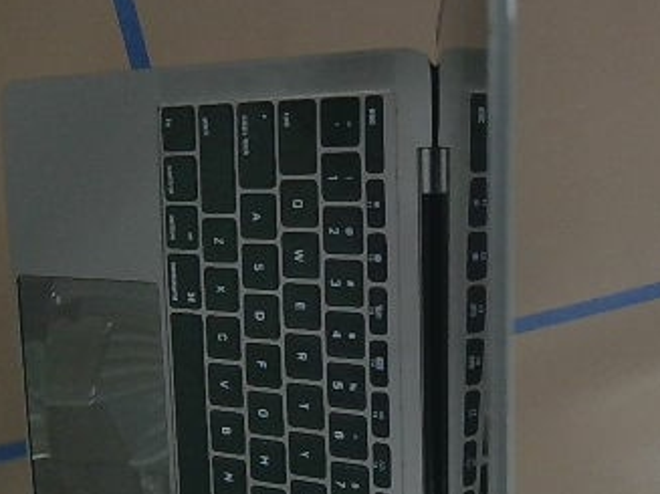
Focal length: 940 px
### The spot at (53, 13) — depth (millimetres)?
About 501 millimetres.

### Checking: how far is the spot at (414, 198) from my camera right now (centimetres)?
About 23.5 centimetres.

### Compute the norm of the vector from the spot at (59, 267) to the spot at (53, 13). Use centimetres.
About 23.4 centimetres.

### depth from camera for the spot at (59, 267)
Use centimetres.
About 31.0 centimetres.

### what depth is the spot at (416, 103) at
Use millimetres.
About 235 millimetres.

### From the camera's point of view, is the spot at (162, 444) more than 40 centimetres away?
No.

